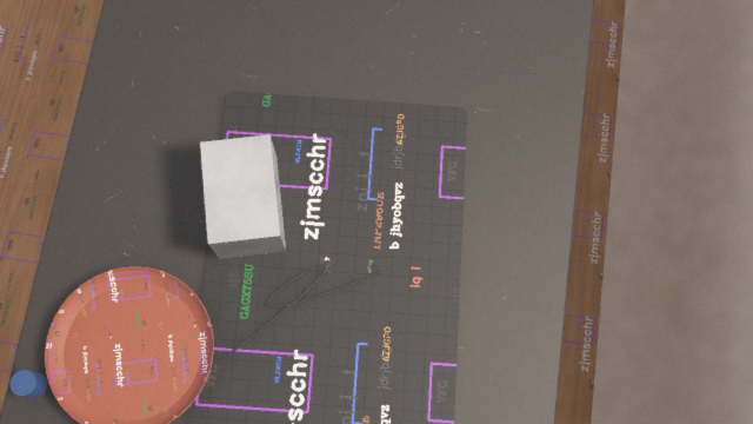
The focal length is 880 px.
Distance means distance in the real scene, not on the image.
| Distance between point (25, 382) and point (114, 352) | 0.097 m |
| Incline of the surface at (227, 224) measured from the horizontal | 0 degrees |
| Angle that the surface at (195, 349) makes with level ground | 2 degrees |
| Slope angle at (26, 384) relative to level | 1 degree |
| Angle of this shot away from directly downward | 15 degrees |
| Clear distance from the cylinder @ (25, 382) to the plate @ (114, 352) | 0.008 m |
